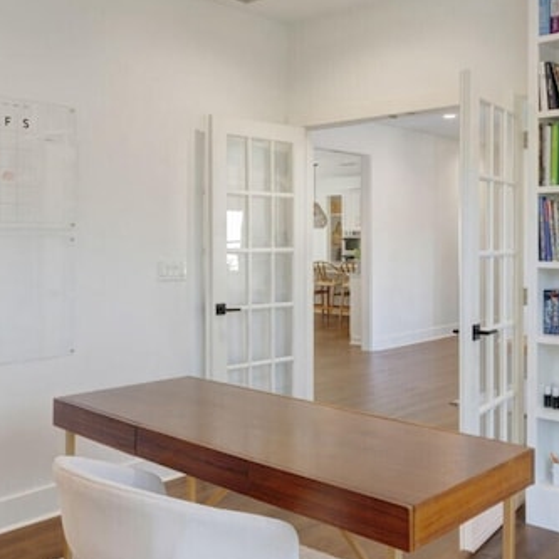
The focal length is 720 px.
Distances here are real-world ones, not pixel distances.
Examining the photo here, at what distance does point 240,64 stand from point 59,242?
1637 mm

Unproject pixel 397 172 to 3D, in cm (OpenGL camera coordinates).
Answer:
(139, 128, -851)

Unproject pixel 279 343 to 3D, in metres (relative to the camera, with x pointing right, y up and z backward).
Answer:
(0.00, -0.39, -4.47)

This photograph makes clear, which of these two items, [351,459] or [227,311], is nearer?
[351,459]

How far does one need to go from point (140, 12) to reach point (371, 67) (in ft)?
4.41

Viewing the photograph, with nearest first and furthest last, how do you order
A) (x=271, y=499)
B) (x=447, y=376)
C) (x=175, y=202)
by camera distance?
(x=271, y=499), (x=175, y=202), (x=447, y=376)

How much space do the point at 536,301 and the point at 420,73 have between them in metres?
1.42

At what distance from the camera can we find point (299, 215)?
177 inches

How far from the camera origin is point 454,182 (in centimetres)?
961

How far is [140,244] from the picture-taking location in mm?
3856

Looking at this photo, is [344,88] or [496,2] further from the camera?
[344,88]

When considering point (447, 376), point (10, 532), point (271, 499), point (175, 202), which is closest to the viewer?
point (271, 499)

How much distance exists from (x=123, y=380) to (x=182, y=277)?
0.65 metres

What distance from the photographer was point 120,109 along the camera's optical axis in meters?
3.74

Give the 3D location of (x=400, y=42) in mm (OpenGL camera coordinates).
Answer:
(680, 1334, -4019)

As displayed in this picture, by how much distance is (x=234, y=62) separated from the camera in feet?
14.1

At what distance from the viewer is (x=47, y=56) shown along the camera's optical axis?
11.3 feet

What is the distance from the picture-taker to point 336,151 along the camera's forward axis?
25.0 ft

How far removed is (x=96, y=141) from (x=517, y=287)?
7.35ft

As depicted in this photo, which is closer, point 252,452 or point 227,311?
point 252,452

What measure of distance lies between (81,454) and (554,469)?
2.31 meters

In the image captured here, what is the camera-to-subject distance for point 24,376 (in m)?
3.42

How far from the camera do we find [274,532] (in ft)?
5.55
